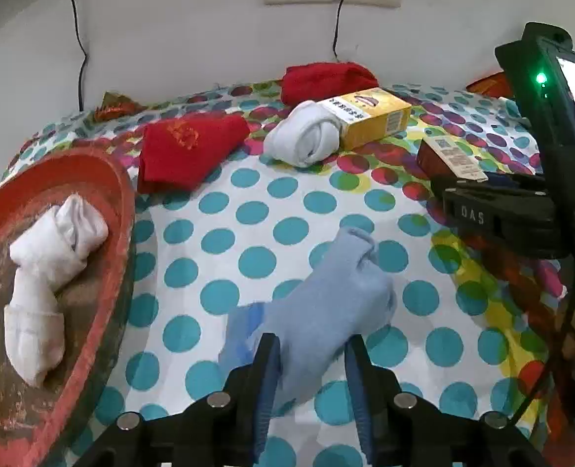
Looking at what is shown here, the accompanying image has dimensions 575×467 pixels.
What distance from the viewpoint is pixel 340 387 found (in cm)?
13.7

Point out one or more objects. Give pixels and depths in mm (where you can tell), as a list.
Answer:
- red tray (119, 197)
- blue sock (336, 296)
- rolled white sock (50, 266): 161 mm

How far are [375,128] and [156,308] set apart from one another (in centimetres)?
23.1

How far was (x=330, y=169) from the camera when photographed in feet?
0.806

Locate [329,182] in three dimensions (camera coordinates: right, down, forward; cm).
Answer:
(3.3, -4.0, 23.4)

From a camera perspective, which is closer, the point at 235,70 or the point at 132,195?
the point at 132,195

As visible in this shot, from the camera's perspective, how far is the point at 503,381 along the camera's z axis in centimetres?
12.5

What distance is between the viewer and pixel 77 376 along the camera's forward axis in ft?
0.352

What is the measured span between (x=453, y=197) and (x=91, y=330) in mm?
199

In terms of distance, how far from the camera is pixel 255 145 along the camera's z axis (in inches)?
10.80

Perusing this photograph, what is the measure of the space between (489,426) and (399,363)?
9.2 cm

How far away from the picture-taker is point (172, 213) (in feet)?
0.736

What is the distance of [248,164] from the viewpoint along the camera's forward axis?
25.6 centimetres

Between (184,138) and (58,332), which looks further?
(184,138)

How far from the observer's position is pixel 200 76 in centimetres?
35.7

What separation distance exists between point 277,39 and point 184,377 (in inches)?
14.65

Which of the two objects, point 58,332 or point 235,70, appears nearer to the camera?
point 58,332

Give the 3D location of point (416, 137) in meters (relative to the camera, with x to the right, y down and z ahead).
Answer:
(0.128, -0.099, 0.275)
